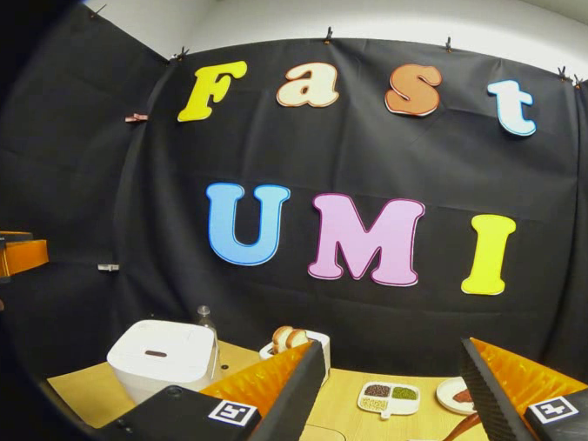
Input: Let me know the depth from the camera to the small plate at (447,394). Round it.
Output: I'd estimate 51 centimeters.
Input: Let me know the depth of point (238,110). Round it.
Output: I'd estimate 98 centimeters.
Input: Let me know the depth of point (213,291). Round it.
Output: I'd estimate 98 centimeters.
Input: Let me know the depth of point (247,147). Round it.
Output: I'd estimate 97 centimeters.
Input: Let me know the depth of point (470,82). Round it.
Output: I'd estimate 79 centimeters.
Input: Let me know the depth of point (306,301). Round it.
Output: I'd estimate 91 centimeters.
